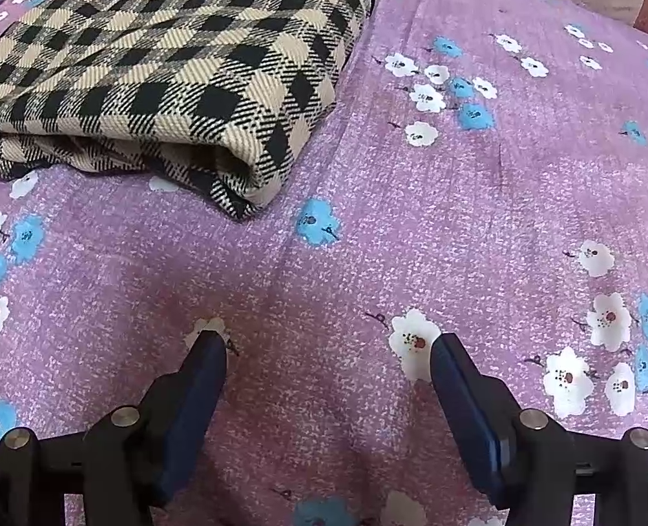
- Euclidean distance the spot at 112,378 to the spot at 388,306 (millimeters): 109
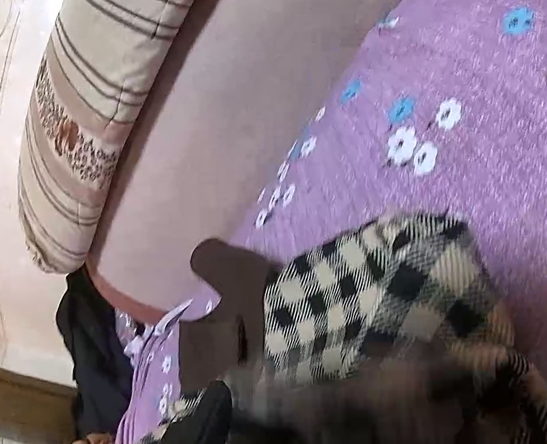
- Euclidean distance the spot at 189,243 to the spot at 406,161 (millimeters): 351
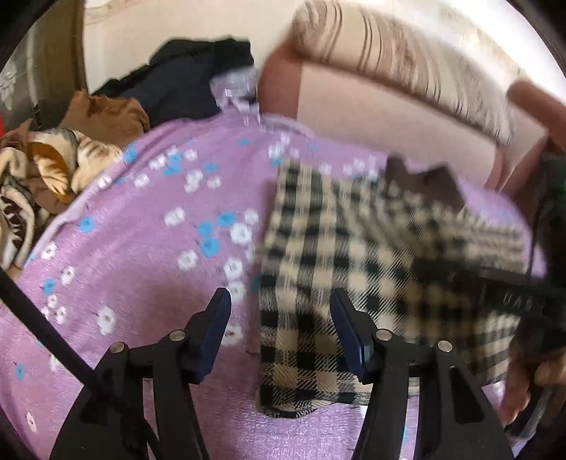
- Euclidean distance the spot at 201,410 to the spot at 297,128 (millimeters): 502
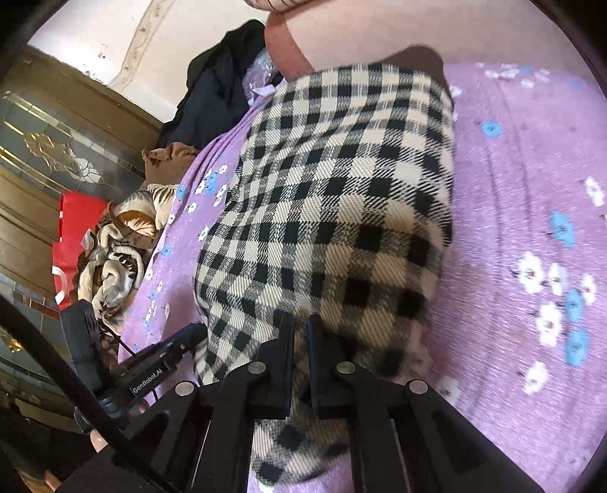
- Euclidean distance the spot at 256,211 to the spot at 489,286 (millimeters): 182
